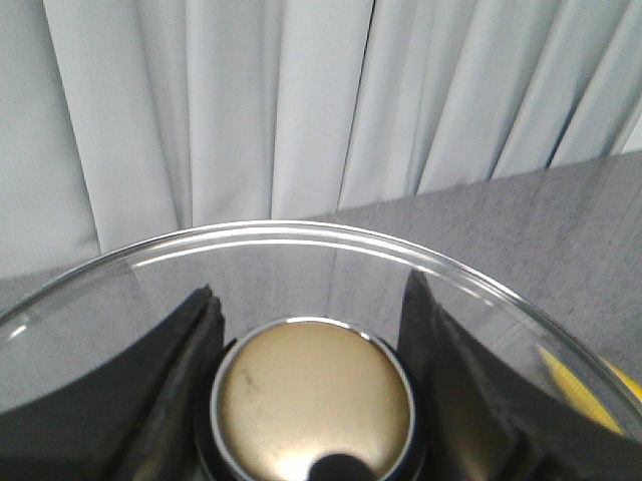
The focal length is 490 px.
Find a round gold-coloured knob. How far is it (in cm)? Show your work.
Location: (312, 405)
Edge pixels: (211, 399), (414, 399)
Size in the image = 414 - 211 = 203 px
Physical size ≈ 3.9 cm
Distance = focal length · physical size / size in the image = 490 · 3.9 / 203 = 9.4 cm
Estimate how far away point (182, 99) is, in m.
0.47
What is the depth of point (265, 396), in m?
0.09
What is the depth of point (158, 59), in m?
0.44
